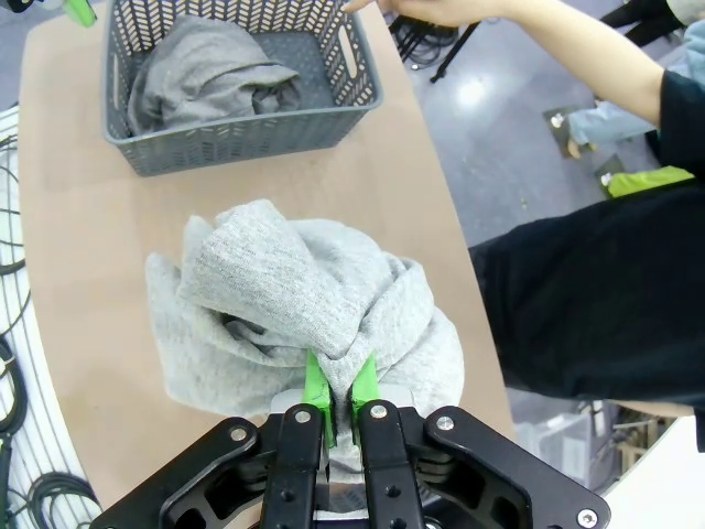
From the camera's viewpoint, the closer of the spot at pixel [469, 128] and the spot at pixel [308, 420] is the spot at pixel [308, 420].
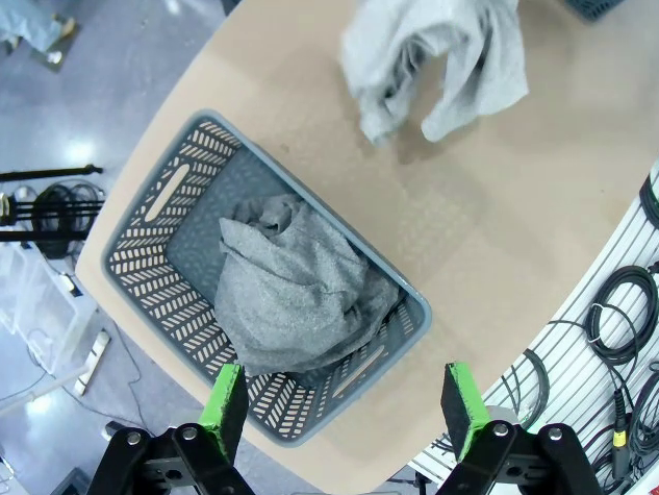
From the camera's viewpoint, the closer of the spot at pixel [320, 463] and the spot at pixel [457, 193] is the spot at pixel [457, 193].
